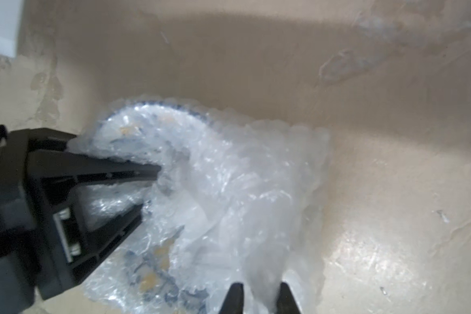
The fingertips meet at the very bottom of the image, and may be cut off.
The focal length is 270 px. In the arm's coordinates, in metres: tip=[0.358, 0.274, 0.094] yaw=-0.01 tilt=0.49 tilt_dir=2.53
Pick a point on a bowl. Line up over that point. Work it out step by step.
Bowl: at (154, 279)
Spot straight below the gripper: (260, 303)
Error right in the image: about -0.077 m
Error up in the image: about -0.030 m, ignoring height (the point only appears above the landing spot because of the viewpoint)
Image right, in the arm's axes = (cos(yaw), sin(yaw)) = (cos(-0.01), sin(-0.01)) = (1.000, -0.010)
Image up, in the arm's axes = (-sin(yaw), cos(yaw)) = (0.010, 1.000)
Move = error right * image right + error up * image up = -0.077 * (1.000, -0.010) + (-0.030) * (0.010, 1.000) = (-0.077, -0.029) m
Goal = tip + move = (0.358, 0.274) + (-0.077, -0.029) = (0.281, 0.245) m
Length of the move = sqrt((-0.077)^2 + (-0.029)^2) = 0.082 m
Already lined up (within 0.02 m)? 0.082 >= 0.02, so no
